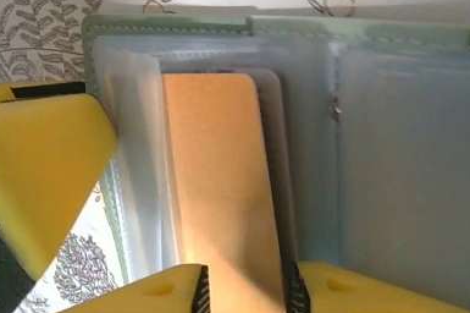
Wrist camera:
Prompt: how to center the jaws on the tan-orange card at (216,165)? left or right, up or down, how much
Response: Adjust 0.3 inches left and 0.7 inches up.

Prompt: Depth reading at the tan-orange card at (216,165)?
Response: It's roughly 3.9 inches from the lens.

